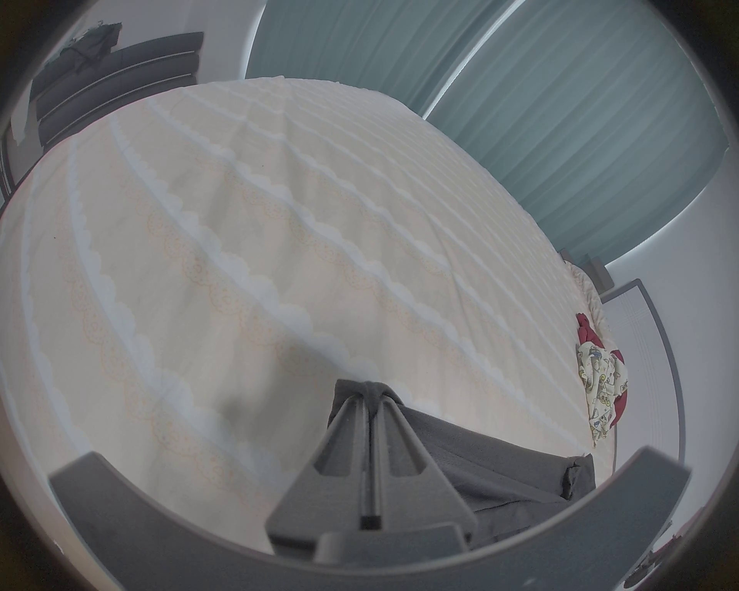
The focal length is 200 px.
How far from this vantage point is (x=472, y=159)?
30.77 inches

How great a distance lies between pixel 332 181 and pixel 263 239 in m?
0.12

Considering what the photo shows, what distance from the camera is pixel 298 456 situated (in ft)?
0.29

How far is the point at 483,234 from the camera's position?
0.34 m

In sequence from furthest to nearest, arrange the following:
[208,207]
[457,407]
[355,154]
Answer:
1. [355,154]
2. [457,407]
3. [208,207]

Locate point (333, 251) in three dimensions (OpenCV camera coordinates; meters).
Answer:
(-0.029, -0.036, 0.162)

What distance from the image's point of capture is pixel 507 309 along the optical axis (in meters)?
0.26

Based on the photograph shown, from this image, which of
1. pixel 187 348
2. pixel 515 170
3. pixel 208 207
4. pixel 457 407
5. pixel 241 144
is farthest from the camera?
pixel 515 170

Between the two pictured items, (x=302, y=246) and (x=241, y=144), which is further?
(x=241, y=144)

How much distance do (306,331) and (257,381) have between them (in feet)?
0.14

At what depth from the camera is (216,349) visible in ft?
0.31

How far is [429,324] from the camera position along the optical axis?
176 mm

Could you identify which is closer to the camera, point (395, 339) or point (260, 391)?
point (260, 391)

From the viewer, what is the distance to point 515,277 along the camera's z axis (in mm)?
333

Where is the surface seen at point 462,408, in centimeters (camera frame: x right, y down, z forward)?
(8.4, 10.0, 15.3)

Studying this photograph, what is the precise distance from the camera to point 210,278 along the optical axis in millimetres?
108

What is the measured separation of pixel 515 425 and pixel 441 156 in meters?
0.65

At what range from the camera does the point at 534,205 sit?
1057mm

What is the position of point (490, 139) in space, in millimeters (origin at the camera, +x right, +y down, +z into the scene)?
(752, -962, 910)

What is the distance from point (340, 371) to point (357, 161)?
0.27m

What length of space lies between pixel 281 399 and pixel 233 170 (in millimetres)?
204

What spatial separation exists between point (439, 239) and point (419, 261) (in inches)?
2.68

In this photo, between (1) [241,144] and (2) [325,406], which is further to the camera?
(1) [241,144]
